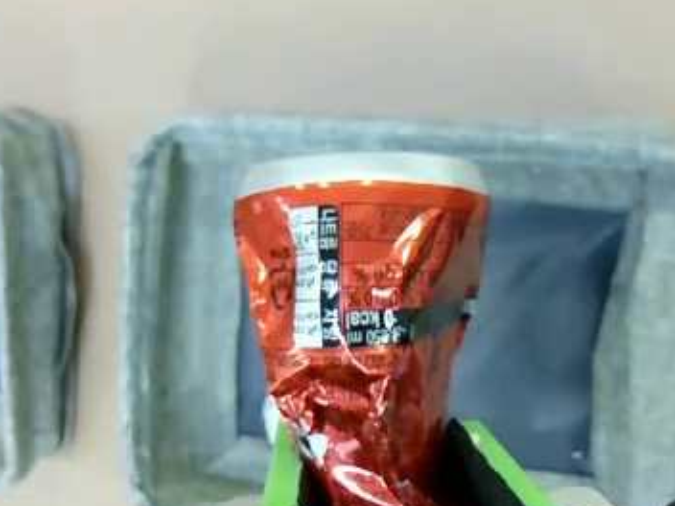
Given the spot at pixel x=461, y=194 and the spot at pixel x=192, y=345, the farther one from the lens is the spot at pixel x=192, y=345.
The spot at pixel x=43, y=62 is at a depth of 409 millimetres.
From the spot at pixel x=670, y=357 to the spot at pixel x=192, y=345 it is 261 millimetres.
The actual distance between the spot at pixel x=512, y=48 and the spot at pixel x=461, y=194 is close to 263 millimetres.
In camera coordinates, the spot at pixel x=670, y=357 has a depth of 293 millimetres.
